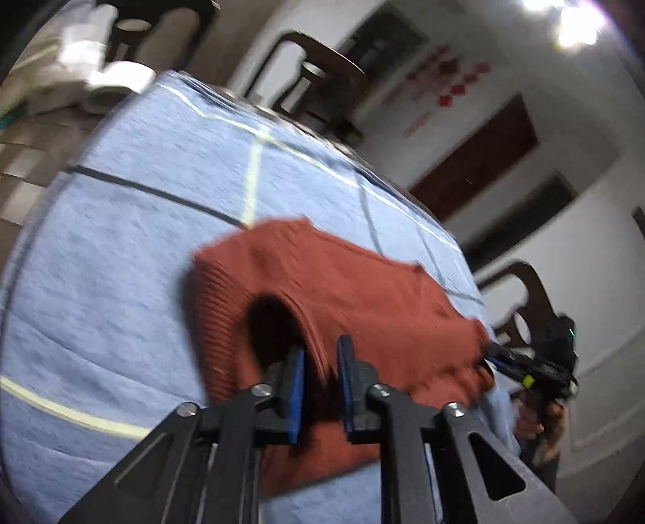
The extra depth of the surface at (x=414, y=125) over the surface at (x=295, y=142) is 189 centimeters.
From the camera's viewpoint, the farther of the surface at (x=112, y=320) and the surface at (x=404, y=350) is the surface at (x=404, y=350).
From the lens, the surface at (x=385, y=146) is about 251 centimeters away.
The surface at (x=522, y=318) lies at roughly 54 centimeters from the camera.
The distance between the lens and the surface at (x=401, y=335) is 17 centimeters.
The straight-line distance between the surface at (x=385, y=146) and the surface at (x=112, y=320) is 298 centimeters.
